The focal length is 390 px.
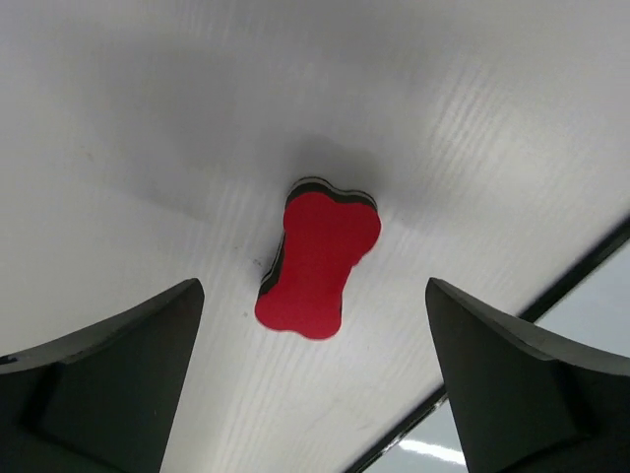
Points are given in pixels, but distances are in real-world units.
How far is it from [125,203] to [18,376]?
0.425 ft

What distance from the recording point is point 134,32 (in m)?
0.144

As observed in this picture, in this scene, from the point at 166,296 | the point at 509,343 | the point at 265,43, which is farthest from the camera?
the point at 265,43

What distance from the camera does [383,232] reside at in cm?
17.7

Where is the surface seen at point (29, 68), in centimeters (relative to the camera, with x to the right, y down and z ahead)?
(-11.6, -7.0, 15.3)

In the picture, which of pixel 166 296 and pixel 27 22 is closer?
pixel 166 296

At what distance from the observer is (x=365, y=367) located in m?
0.218

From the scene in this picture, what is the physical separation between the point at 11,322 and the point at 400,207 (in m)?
0.222

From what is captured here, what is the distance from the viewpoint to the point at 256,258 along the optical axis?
0.185m

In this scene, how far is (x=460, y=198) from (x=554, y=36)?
0.220 ft

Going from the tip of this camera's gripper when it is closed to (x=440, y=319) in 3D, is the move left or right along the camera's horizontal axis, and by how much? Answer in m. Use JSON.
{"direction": "right", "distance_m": 0.044}

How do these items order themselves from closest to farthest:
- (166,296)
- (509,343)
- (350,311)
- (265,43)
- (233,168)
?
(509,343)
(166,296)
(265,43)
(233,168)
(350,311)

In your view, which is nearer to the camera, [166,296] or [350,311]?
[166,296]

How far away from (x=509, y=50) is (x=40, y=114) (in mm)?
190

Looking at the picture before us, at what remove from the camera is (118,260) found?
0.622ft

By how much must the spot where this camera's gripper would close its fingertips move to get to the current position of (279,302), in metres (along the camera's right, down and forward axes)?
(-0.015, 0.009, 0.021)

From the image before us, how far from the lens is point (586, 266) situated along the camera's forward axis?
17.8cm

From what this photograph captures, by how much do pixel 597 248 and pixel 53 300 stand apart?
0.271 metres

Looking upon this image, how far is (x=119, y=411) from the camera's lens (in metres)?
0.090

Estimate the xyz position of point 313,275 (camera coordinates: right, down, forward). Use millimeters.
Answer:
(-2, 14, 163)

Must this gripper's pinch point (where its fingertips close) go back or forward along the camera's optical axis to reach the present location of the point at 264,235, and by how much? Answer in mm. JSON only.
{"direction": "forward", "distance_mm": 30}

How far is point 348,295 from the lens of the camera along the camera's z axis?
193mm

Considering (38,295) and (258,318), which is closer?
(258,318)

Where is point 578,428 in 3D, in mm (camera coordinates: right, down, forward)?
(43, 31, 64)

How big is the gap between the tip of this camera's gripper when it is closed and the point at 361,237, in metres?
0.027

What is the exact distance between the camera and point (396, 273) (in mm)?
187

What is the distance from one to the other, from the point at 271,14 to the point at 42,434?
140 millimetres
